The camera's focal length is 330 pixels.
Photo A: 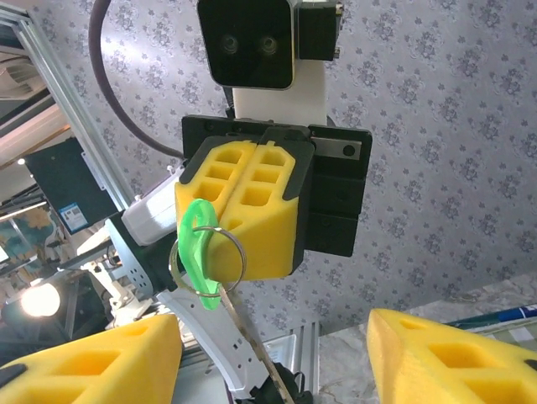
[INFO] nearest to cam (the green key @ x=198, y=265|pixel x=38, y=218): The green key @ x=198, y=265
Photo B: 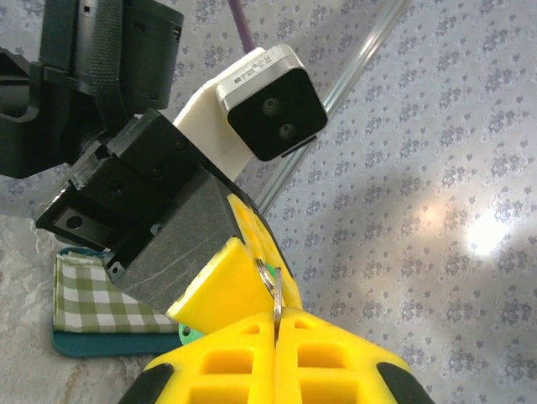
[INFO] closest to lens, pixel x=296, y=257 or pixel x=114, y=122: Pixel x=114, y=122
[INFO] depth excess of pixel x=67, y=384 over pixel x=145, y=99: 8.9 inches
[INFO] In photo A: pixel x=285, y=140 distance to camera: 6.0 inches
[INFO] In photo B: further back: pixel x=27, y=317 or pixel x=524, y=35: Pixel x=524, y=35
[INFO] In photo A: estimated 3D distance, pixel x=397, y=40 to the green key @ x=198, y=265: 26.3 inches
